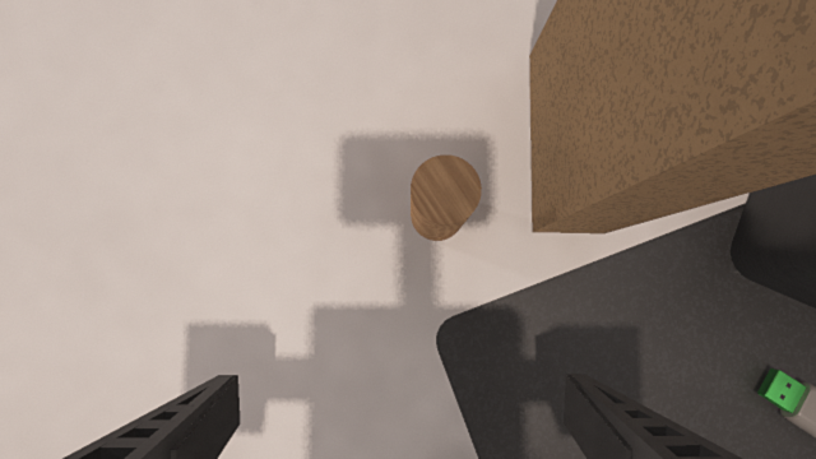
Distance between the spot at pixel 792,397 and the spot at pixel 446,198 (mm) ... 161
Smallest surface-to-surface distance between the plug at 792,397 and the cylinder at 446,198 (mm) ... 136
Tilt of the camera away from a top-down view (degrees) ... 8
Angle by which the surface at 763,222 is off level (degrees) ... 90
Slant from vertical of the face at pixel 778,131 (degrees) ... 0
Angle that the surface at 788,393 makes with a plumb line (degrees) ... 90
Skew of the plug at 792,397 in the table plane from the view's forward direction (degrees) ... 52
